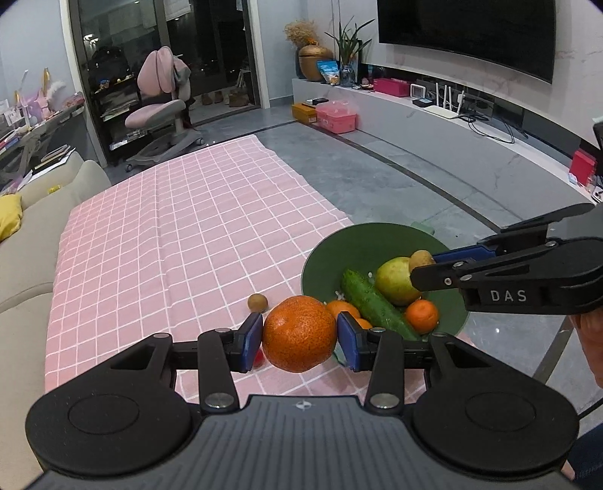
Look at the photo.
> At what distance from the camera does the yellow-green fruit near (392, 281) appear?
0.334 m
> What's the distance to the pink checked cloth near (181, 226) from the camera position?
0.541 m
> How far is the green bowl near (320, 260) located from pixel (97, 64)?
2.681 m
> How far does the green bowl near (320, 260) lie from the point of view of this shot?
0.347 m
> What's the depth to the cucumber near (371, 302)?
0.322 m
> Determine whether the small brown fruit near (257, 302) or pixel (152, 275) is closer to the camera.
The small brown fruit near (257, 302)
> what depth is pixel (135, 229) at
0.554 m
